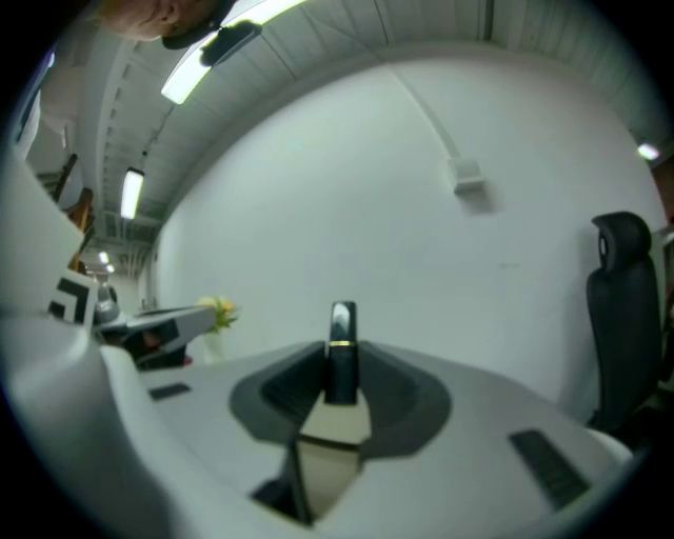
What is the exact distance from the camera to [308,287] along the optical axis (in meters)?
0.503

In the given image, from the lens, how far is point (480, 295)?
12.34 inches

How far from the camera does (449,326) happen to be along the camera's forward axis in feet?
1.110

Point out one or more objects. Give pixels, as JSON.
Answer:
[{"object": "gold band", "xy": [343, 343]}, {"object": "box", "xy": [332, 423]}]

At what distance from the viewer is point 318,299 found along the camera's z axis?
1.593ft

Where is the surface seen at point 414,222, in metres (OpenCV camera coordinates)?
(0.194, -0.116, 0.391)

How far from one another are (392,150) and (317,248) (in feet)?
1.318

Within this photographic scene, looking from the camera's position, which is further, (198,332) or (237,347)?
(237,347)

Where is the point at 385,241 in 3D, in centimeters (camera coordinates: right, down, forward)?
(12.1, -6.7, 41.7)

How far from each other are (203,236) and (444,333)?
1.355m

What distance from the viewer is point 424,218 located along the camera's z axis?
0.380m

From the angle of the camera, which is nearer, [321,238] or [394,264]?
[394,264]

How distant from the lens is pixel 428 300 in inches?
14.37

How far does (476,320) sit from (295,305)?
1.751ft

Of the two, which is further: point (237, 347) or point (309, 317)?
point (237, 347)

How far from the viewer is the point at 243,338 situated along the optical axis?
622 mm

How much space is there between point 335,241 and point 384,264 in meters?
0.164

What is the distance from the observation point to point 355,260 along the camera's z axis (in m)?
0.447
